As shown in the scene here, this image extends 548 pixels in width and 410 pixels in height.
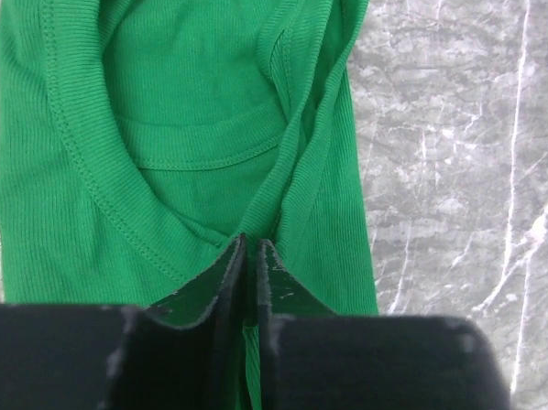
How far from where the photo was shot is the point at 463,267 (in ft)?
0.755

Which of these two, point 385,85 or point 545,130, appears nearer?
point 385,85

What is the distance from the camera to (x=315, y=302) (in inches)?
3.27

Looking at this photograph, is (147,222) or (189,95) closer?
(147,222)

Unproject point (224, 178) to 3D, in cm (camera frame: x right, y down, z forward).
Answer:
(-2.5, -1.3, 18.5)

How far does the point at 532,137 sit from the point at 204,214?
0.798 ft

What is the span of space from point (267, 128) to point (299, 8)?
0.064 m

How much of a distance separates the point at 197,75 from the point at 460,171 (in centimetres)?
17.7

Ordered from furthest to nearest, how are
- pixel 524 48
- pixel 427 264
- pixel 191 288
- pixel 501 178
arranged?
1. pixel 524 48
2. pixel 501 178
3. pixel 427 264
4. pixel 191 288

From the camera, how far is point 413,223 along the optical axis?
223mm

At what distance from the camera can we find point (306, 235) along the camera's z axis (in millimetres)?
185

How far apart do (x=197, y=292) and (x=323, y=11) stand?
15.4cm

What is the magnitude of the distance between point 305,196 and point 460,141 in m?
0.133

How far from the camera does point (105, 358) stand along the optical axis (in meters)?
0.031

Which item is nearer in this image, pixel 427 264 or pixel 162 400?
pixel 162 400

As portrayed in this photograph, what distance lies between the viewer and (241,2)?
19.6 cm

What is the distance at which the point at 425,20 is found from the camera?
244mm

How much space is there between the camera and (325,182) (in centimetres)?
19.1

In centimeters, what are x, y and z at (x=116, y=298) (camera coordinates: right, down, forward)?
(-7.0, 4.2, 15.8)

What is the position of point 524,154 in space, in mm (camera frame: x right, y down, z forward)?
(179, -36, 257)

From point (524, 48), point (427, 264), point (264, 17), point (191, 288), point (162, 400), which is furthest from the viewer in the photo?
point (524, 48)

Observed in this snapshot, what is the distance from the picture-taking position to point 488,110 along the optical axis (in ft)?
0.826

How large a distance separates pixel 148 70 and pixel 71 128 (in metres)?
0.052
